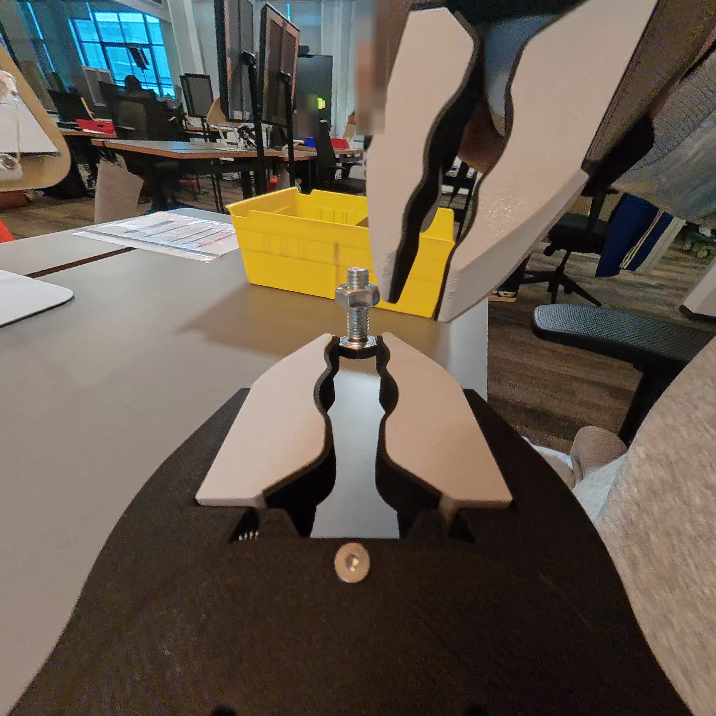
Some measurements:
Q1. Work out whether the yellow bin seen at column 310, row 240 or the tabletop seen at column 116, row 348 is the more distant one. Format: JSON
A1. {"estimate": "yellow bin"}

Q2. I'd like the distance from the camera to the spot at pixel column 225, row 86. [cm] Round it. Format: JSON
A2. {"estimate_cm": 86}

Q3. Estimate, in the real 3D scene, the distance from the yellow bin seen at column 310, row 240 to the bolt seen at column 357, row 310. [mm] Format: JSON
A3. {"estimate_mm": 282}

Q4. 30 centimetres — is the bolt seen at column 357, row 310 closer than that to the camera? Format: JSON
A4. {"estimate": true}

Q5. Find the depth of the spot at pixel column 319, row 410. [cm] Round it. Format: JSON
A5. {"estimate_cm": 9}

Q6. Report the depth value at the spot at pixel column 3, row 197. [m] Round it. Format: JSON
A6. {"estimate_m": 2.92}

